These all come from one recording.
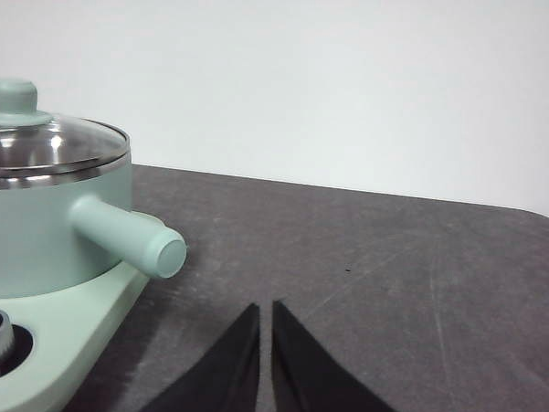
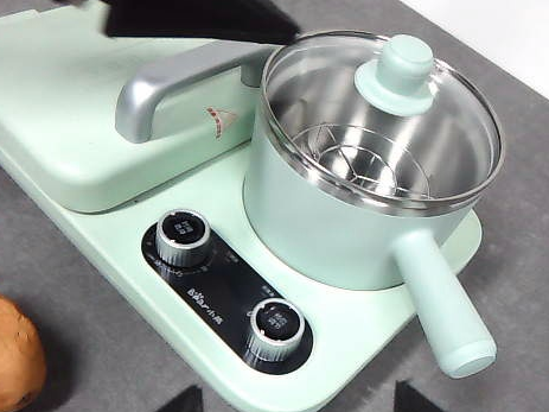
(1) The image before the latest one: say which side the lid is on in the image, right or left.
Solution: left
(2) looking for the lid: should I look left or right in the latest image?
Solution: right
